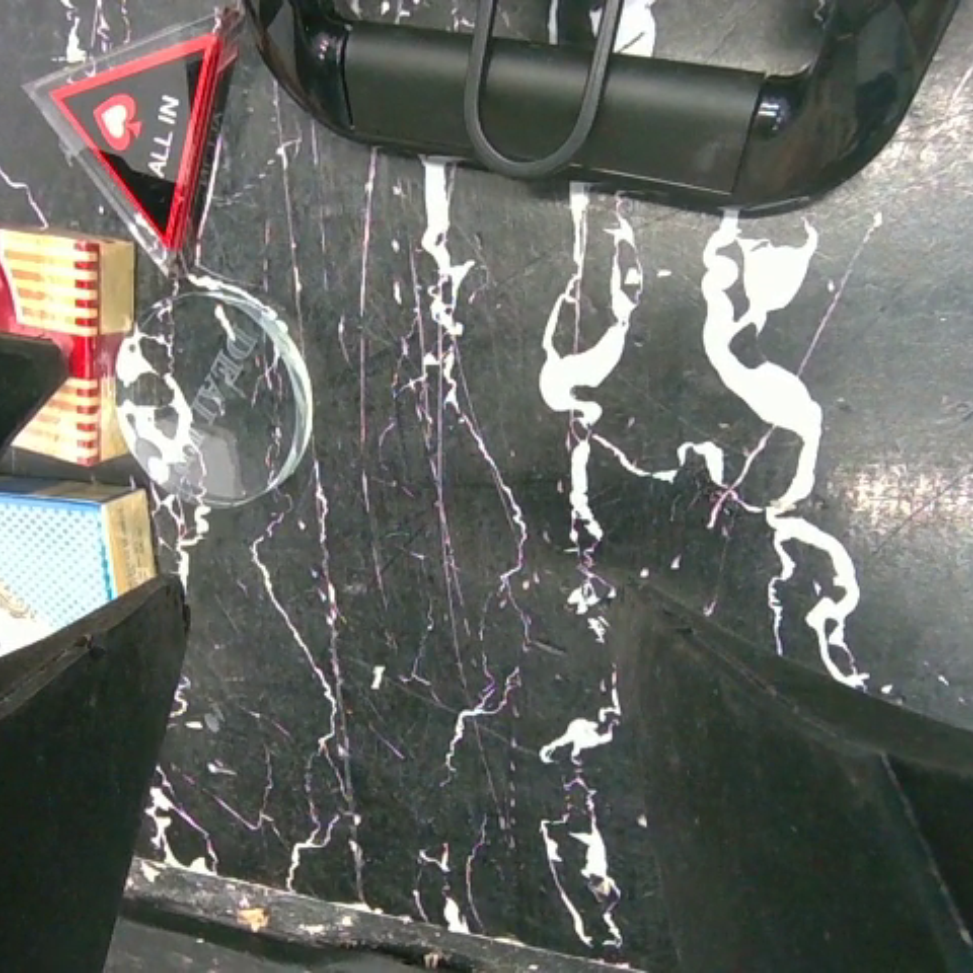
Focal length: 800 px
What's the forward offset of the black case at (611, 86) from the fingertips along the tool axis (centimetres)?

8.2

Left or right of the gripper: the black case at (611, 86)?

right

